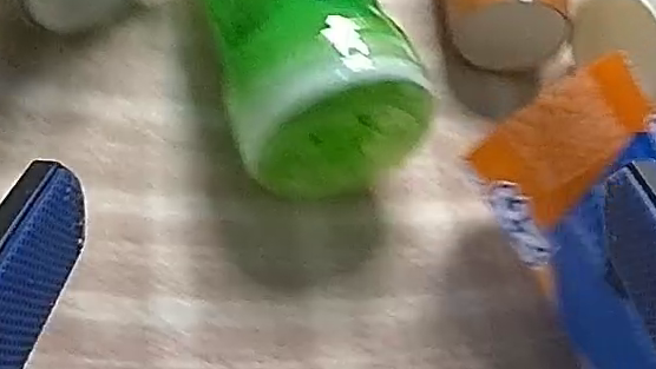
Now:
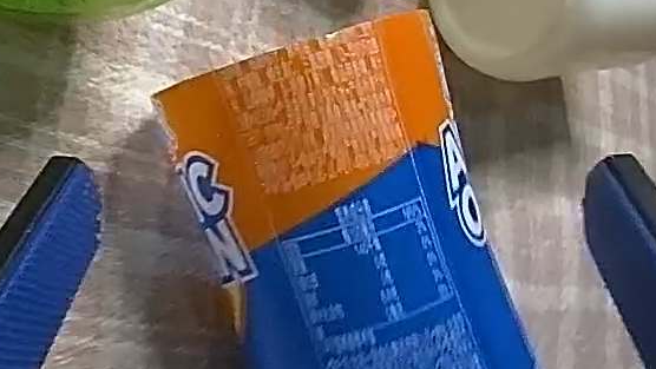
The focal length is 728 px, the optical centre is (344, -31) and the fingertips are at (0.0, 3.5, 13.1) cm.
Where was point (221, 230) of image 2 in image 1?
[528, 228]
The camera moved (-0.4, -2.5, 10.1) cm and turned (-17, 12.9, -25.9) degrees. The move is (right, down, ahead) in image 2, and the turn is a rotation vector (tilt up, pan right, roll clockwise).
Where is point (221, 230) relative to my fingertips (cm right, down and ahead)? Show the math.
Same point in image 1: (528, 228)
Lens distortion: too large to triangulate
Depth by eye ≈ 13.5 cm
Right of the camera ≈ -2.4 cm
Down from the camera ≈ 5.1 cm
From the fingertips = (right, down, depth) - fingertips = (-2.4, 5.1, 13.5) - (0.0, 3.5, 13.1) = (-2.4, 1.6, 0.4) cm
Between the fingers? maybe
